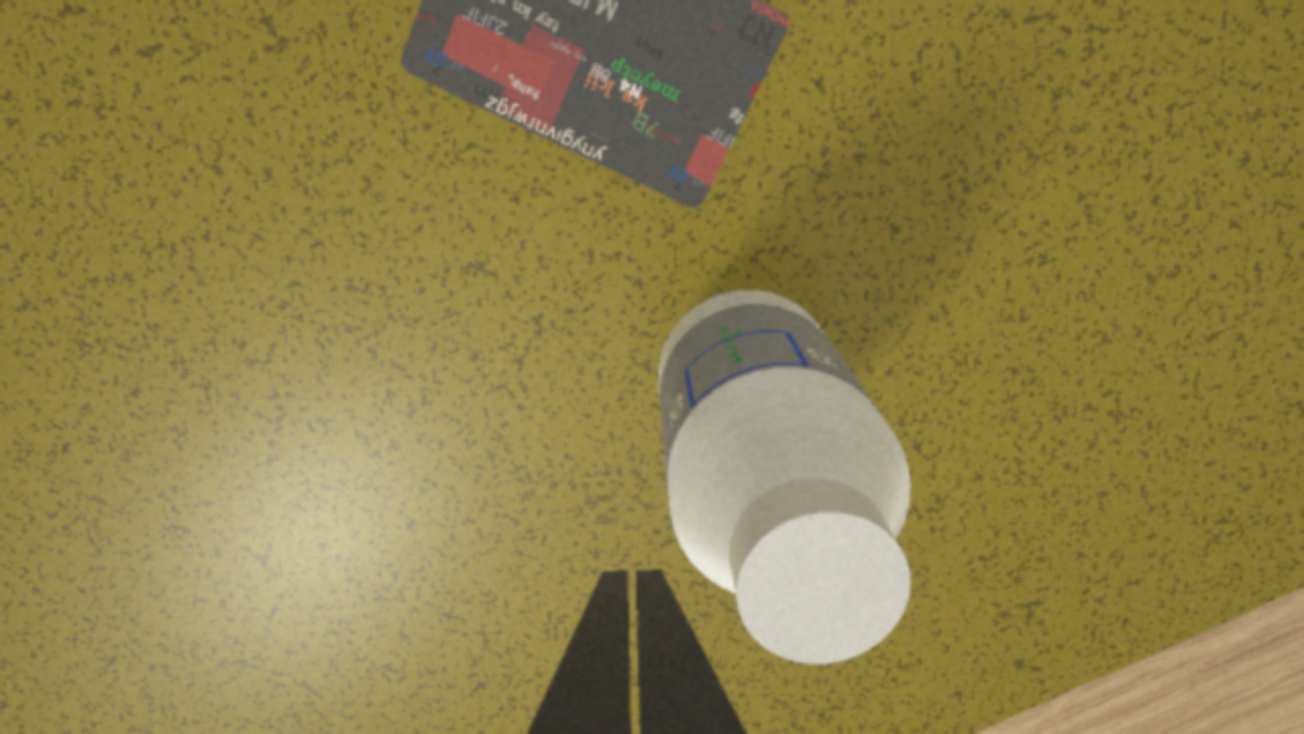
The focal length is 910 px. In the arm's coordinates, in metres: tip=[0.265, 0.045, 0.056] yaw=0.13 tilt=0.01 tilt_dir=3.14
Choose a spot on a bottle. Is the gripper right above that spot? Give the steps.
Bottle: at (783, 478)
Spot straight below the gripper: (630, 302)
Offset right in the image: about 0.028 m
Offset up in the image: about -0.009 m
Image right, in the arm's axes = (cos(yaw), sin(yaw)) = (cos(0.13), sin(0.13)) = (0.992, 0.130)
Image up, in the arm's axes = (-sin(yaw), cos(yaw)) = (-0.130, 0.992)
Move = offset right * image right + offset up * image up = 0.028 * (0.992, 0.130) + (-0.009) * (-0.130, 0.992) = (0.029, -0.005) m
Target = tip + move = (0.265, 0.045) + (0.029, -0.005) = (0.294, 0.040) m
Length of the move = sqrt(0.029^2 + (-0.005)^2) = 0.029 m
Lined up (within 0.02 m)? 0.029 >= 0.02, so no
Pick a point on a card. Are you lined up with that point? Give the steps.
Card: at (608, 76)
Spot straight below the gripper: (630, 302)
Offset right in the image: about -0.004 m
Offset up in the image: about 0.060 m
Image right, in the arm's axes = (cos(yaw), sin(yaw)) = (cos(0.13), sin(0.13)) = (0.992, 0.130)
Image up, in the arm's axes = (-sin(yaw), cos(yaw)) = (-0.130, 0.992)
Move = offset right * image right + offset up * image up = -0.004 * (0.992, 0.130) + 0.060 * (-0.130, 0.992) = (-0.012, 0.059) m
Target = tip + move = (0.265, 0.045) + (-0.012, 0.059) = (0.253, 0.104) m
Length of the move = sqrt((-0.012)^2 + 0.059^2) = 0.060 m
Lined up (within 0.02 m)? 0.060 >= 0.02, so no
